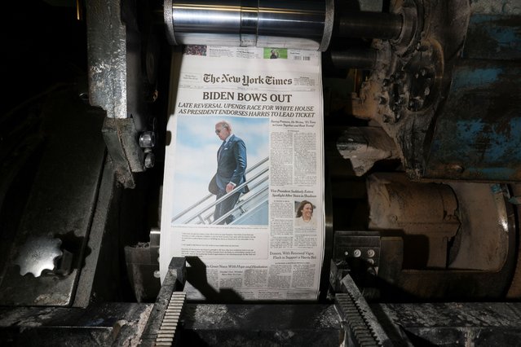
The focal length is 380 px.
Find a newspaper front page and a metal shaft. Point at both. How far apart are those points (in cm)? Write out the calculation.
Newspaper front page: pixel (245, 173), depth ≈ 75.9 cm
Metal shaft: pixel (370, 25), depth ≈ 76.1 cm
Difference across the image ≈ 38.3 cm
Depth difference = 76.1 - 75.9 = 0.2 cm
Straight-line distance = √(difference across the image² + depth difference²) = √(38.3² + 0.2²) = 38.3 cm
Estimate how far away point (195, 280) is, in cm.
73.3
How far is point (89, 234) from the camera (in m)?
0.68
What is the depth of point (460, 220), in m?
0.90
